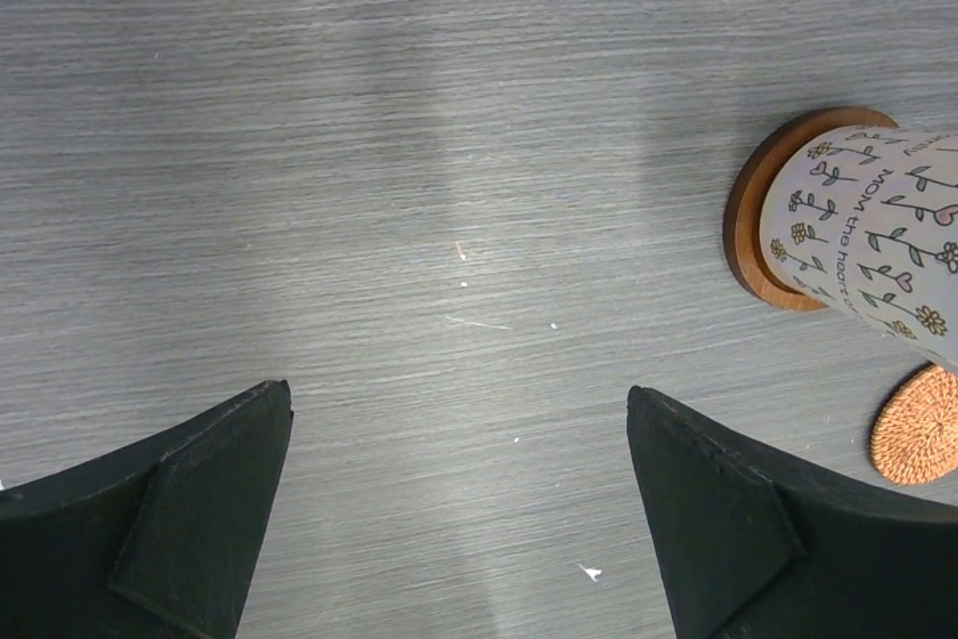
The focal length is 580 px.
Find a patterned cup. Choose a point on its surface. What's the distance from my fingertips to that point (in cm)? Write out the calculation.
Where the fingertips would meet: pixel (457, 392), depth ≈ 14.9 cm
Patterned cup: pixel (896, 238), depth ≈ 21.9 cm
Ahead = object depth - fingertip depth = 21.9 - 14.9 = 7.0 cm
Right of the fingertips ≈ 16.8 cm
Down from the fingertips ≈ -5.0 cm
Total distance = √(ahead² + right² + down²) = √(7.0² + 16.8² + (-5.0)²) = 18.9 cm
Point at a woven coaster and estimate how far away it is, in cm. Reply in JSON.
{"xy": [938, 418], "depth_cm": 38.6}
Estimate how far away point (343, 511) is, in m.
0.335
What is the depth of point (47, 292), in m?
0.261
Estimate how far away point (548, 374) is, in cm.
32.5
